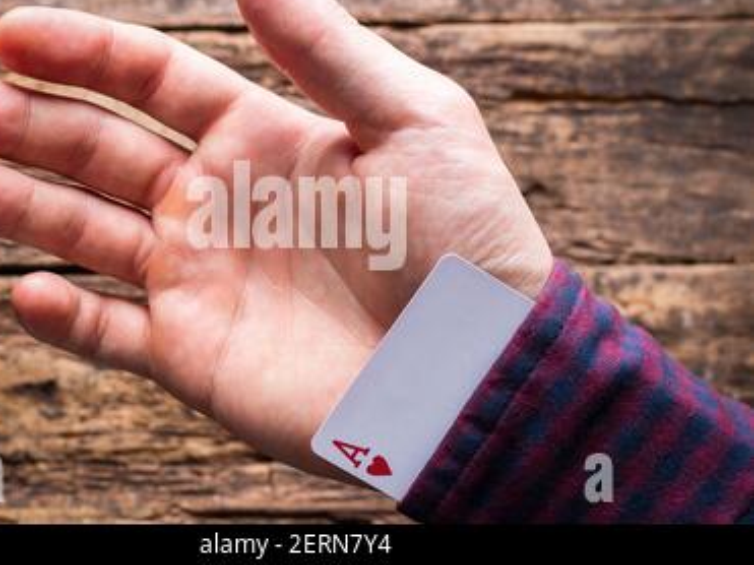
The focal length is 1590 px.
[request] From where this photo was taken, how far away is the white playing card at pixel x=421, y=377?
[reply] 43 centimeters.
